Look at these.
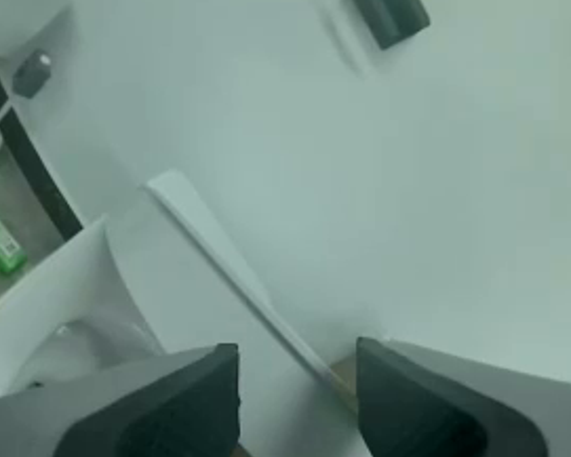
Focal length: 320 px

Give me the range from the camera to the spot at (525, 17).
0.568 meters
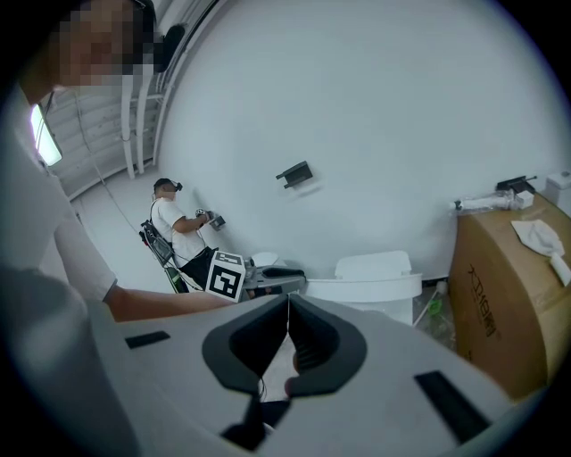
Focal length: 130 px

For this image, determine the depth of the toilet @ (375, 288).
0.527 meters
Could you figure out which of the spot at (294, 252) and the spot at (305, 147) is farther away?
The spot at (294, 252)
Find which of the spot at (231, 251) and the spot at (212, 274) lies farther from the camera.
The spot at (231, 251)
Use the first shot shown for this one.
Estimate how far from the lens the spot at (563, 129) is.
0.665 meters
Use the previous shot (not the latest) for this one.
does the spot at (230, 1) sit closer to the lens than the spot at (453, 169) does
Yes
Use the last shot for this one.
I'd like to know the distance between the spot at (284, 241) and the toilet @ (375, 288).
0.767 meters
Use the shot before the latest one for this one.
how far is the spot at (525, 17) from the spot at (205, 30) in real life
0.793 meters
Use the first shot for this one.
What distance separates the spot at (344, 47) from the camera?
0.637 meters
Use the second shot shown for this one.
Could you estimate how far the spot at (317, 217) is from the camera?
0.864 meters
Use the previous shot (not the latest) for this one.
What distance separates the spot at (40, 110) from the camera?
0.715 meters
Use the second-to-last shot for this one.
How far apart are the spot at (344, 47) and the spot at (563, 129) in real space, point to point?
0.641 meters
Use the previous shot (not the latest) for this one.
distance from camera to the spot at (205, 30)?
0.633 meters
